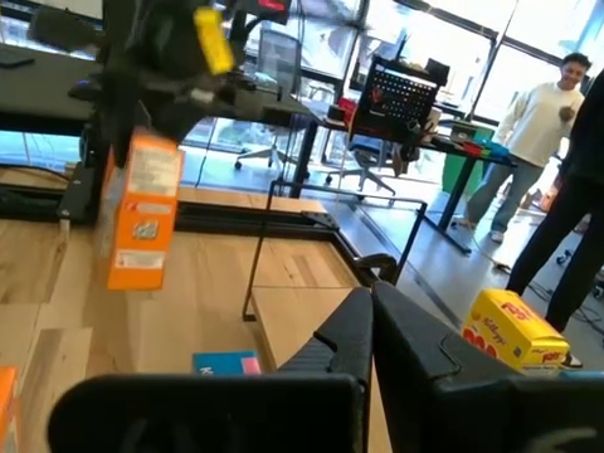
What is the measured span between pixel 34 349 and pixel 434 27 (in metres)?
4.087

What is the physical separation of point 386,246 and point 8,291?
2.513 meters

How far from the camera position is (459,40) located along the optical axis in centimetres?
378.5

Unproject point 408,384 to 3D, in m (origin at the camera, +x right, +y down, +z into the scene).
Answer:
(0.018, 0.027, 0.069)

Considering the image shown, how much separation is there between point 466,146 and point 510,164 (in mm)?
421

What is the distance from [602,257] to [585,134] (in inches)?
21.69

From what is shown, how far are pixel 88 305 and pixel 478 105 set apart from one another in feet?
14.918

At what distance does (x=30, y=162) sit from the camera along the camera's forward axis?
2.407ft

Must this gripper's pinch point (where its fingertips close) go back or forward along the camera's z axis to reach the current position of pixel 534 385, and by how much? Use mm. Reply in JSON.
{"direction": "back", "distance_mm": 75}

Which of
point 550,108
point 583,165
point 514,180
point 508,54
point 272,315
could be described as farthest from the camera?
point 508,54

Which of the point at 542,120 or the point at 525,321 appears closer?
the point at 525,321

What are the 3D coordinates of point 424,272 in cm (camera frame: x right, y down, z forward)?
(81.2, 30.4, 263.8)

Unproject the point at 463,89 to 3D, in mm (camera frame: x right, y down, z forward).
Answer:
(1649, -1391, 4032)

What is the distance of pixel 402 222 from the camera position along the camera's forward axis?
10.787ft

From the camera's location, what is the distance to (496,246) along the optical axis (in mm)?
3389

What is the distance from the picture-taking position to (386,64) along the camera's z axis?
7.421 ft

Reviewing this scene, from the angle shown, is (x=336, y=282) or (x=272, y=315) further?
(x=336, y=282)

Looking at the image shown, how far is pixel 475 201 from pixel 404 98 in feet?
4.836

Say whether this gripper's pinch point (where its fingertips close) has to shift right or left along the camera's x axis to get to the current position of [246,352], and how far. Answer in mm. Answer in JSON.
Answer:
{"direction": "left", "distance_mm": 57}

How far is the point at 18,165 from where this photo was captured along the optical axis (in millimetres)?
718

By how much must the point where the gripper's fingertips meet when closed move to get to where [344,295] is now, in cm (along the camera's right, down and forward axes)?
(3.6, 6.9, 41.2)

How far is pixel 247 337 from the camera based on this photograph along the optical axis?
18.90 inches

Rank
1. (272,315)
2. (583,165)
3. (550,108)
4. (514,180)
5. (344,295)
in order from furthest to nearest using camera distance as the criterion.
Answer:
(514,180) → (550,108) → (583,165) → (344,295) → (272,315)

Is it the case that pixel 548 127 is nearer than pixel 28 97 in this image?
No

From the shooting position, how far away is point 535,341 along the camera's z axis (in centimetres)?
29.8

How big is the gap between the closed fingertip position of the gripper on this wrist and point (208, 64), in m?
0.256

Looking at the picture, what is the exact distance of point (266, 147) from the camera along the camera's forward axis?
3663 millimetres
